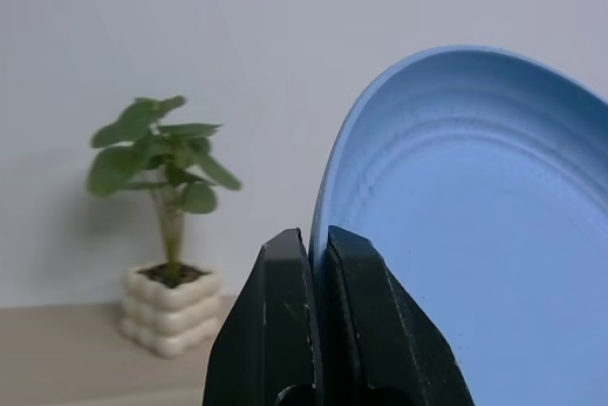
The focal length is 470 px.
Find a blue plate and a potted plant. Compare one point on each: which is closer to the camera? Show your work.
Blue plate: at (491, 177), depth ≈ 16.5 cm
Potted plant: at (178, 324), depth ≈ 49.6 cm
Depths: 16.5 < 49.6
Closer to the camera: blue plate
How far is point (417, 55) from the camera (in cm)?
14.5
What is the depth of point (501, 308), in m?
0.139
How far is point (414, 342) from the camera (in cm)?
6.6
